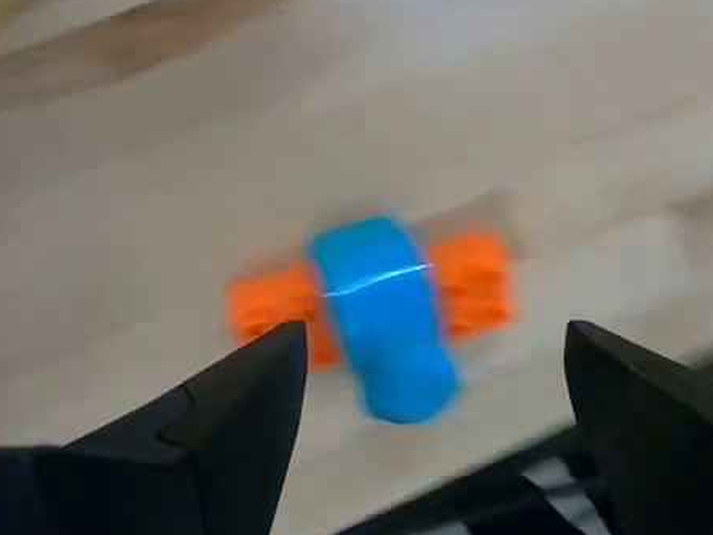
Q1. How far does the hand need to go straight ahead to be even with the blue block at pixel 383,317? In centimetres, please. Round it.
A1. Counting only the direction the gripper points, the blue block at pixel 383,317 is ahead of the jaw tips by 5 centimetres.

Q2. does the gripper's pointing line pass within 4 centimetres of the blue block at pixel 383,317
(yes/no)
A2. yes

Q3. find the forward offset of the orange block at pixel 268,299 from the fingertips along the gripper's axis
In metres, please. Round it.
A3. The forward offset of the orange block at pixel 268,299 from the gripper's fingertips along the gripper's axis is 0.06 metres.

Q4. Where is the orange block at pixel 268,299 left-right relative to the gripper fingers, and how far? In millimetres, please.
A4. The left/right gap between the gripper fingers and the orange block at pixel 268,299 measures 52 millimetres to the left.

